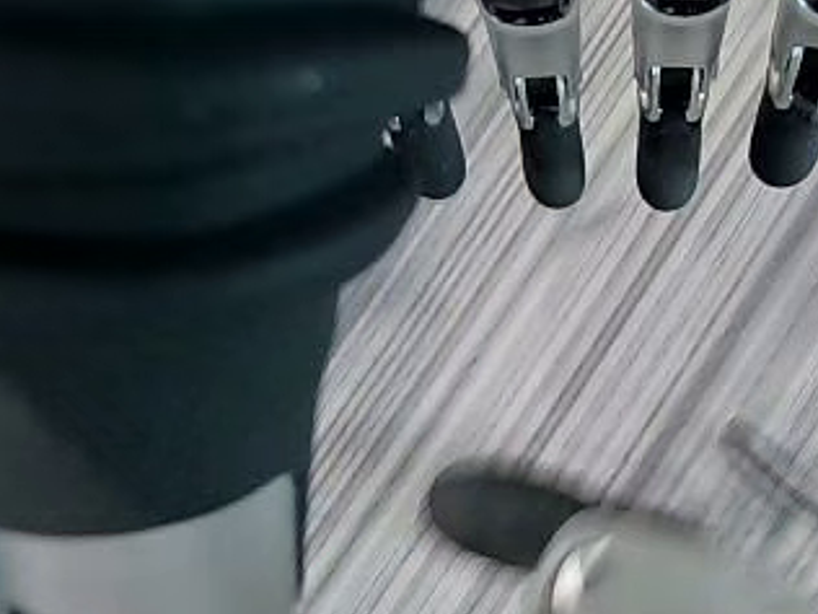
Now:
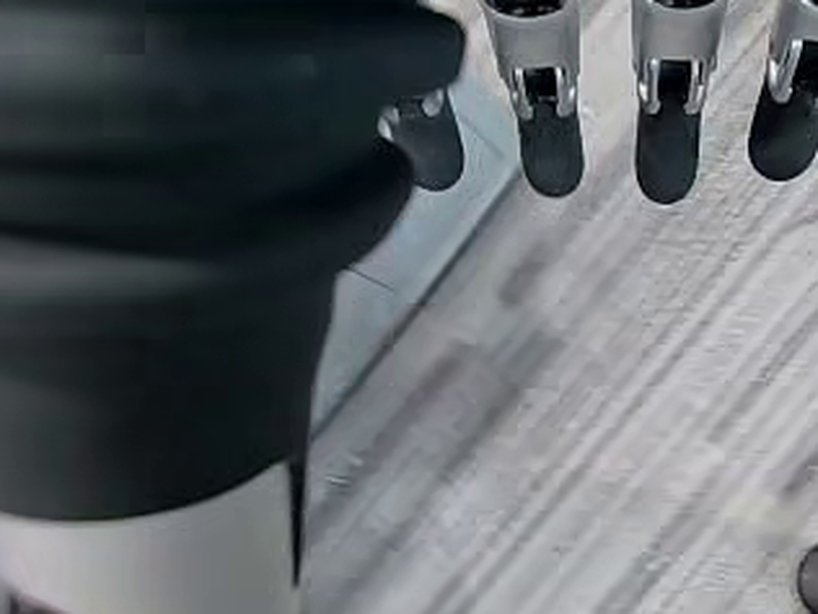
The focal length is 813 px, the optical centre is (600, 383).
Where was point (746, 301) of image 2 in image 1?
[503, 356]
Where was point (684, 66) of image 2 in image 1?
on the gripper
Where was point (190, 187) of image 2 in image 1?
on the gripper
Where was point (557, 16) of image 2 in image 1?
on the gripper
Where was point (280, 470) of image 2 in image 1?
on the gripper
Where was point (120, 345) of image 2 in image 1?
on the gripper
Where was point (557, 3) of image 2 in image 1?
on the gripper
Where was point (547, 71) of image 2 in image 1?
on the gripper
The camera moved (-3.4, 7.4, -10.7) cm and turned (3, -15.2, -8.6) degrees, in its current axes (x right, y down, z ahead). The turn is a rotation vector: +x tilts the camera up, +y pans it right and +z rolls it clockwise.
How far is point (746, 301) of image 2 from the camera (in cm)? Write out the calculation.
Same point in image 1: (503, 356)
Lens distortion: small
Corrected for the turn = (503, 356) rotated by (-3, 15.2, 8.6) degrees = (721, 401)
Disparity in y = 401 - 301 = 100 px
Pixels from centre = 401 - 383 = 18 px
Depth = (focal length · move down - pixels from centre · move ahead) / disparity = (813 · 7.4 - 18 · (-10.7)) / 100 = (6016.2 - (-192.6)) / 100 = 6208.8 / 100 = 62.1 cm
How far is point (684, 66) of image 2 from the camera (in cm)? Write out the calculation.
Same point in image 1: it moves with the camera, so can't triangulate
Depth ≈ 15.4 cm
